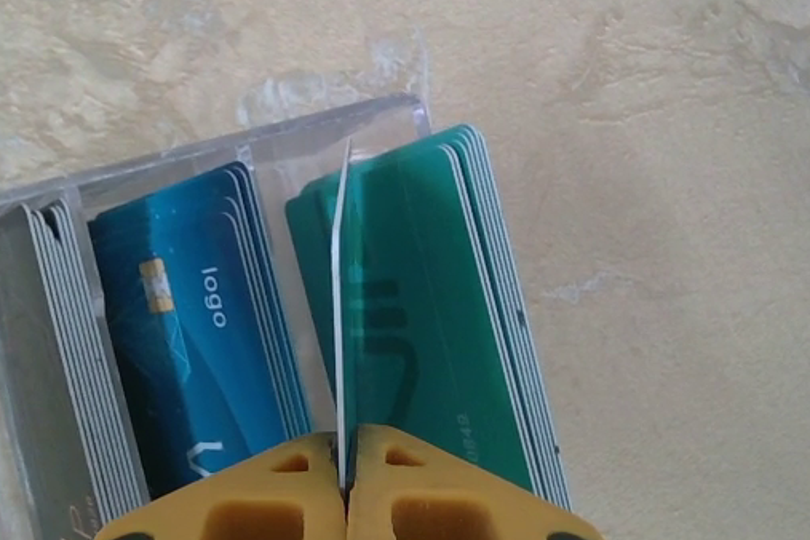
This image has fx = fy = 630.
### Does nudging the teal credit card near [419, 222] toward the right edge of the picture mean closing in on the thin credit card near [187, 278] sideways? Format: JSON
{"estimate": "no"}

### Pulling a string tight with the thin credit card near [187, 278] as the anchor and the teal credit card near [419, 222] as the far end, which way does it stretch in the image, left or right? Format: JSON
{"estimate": "right"}

